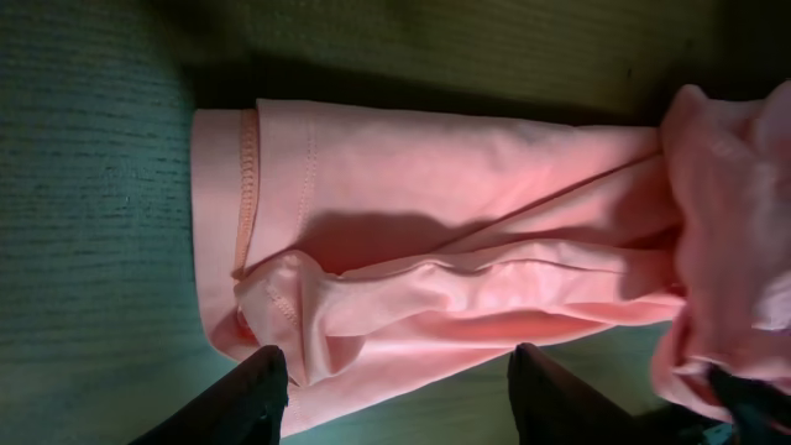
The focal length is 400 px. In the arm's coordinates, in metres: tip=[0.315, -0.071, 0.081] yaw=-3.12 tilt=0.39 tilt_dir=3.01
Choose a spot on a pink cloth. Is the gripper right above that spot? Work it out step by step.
Pink cloth: pixel (429, 239)
Spot straight below the gripper: (325, 223)
Gap right in the image ≈ 0.047 m
Gap up in the image ≈ -0.019 m
Image right, in the arm's axes = (cos(yaw), sin(yaw)) = (cos(-3.12), sin(-3.12)) = (-1.000, -0.022)
Image up, in the arm's axes = (-sin(yaw), cos(yaw)) = (0.022, -1.000)
Move = gap right * image right + gap up * image up = 0.047 * (-1.000, -0.022) + (-0.019) * (0.022, -1.000) = (-0.047, 0.018) m
New position = tip + move = (0.315, -0.071) + (-0.047, 0.018) = (0.268, -0.053) m
Length of the move = sqrt((-0.047)^2 + 0.018^2) = 0.050 m
Lined up (within 0.02 m)? 0.050 >= 0.02, so no
